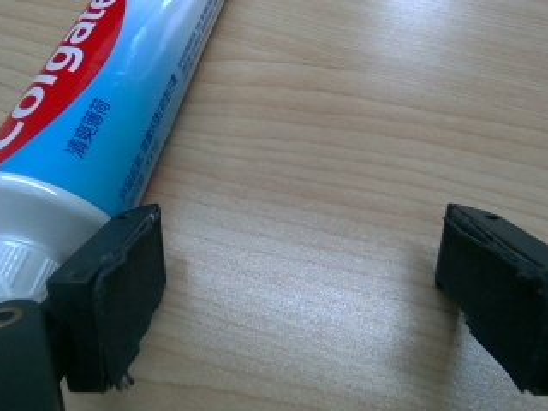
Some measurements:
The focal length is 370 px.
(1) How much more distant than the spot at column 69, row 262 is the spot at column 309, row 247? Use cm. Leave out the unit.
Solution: 5.0
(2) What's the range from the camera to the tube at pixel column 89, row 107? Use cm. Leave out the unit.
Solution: 9.0
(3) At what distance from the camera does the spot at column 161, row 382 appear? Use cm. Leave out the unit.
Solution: 9.4
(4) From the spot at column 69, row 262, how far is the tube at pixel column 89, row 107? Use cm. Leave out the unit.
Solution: 4.6
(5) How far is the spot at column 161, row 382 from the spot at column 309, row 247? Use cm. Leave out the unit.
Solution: 5.4
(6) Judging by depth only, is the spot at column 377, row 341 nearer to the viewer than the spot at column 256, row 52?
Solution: yes
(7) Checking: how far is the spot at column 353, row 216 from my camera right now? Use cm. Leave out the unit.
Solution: 11.6
